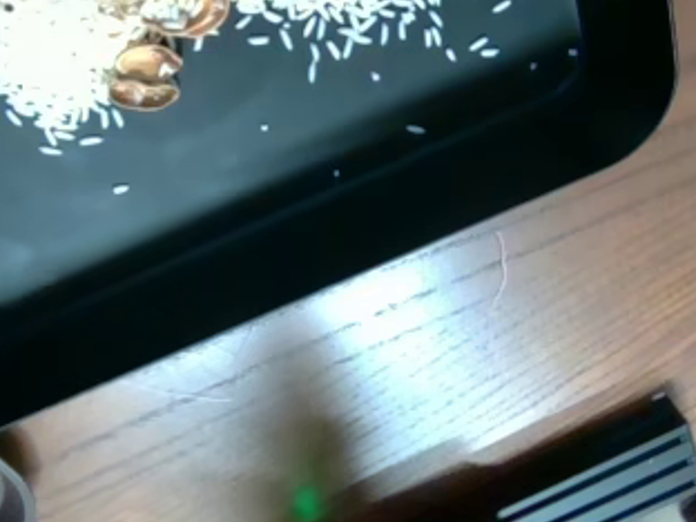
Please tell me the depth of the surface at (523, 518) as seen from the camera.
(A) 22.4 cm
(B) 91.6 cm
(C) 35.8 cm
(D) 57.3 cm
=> (C) 35.8 cm
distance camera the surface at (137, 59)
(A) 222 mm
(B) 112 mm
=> (A) 222 mm
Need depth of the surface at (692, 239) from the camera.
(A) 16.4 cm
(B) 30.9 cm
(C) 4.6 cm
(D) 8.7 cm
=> (B) 30.9 cm
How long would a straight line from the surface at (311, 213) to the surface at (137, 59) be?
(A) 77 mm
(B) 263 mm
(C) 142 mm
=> (A) 77 mm
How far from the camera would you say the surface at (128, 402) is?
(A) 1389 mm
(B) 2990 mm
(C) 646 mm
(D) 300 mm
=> (D) 300 mm
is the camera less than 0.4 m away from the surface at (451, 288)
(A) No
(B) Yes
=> (B) Yes
